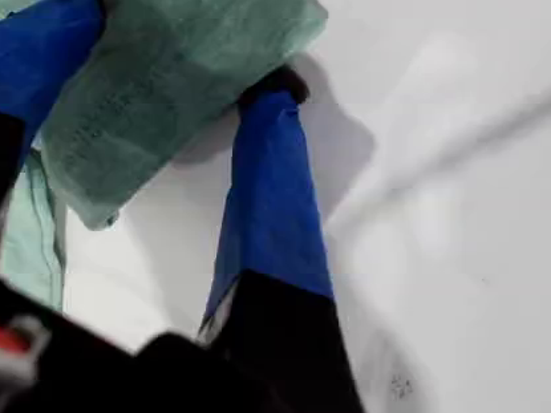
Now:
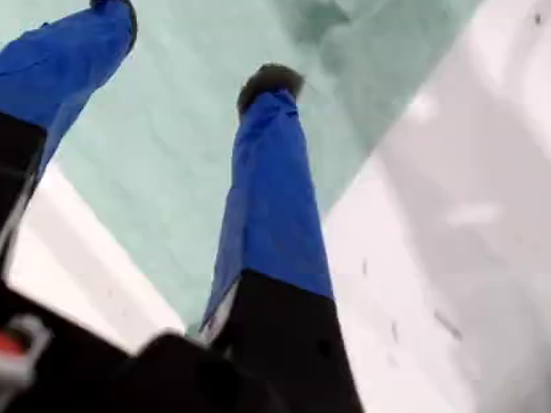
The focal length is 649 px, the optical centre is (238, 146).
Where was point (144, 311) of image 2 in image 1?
out of view
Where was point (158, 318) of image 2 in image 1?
out of view
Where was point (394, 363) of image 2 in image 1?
out of view
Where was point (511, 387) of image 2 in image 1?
out of view
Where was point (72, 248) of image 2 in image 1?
out of view
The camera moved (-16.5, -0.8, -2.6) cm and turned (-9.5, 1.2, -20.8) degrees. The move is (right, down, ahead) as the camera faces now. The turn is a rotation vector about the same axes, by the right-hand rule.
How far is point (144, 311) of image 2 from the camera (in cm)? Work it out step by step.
Same point in image 1: out of view, so can't triangulate
Estimated depth: about 41.7 cm
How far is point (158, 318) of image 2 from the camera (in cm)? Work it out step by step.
Same point in image 1: out of view, so can't triangulate
Estimated depth: about 41.2 cm
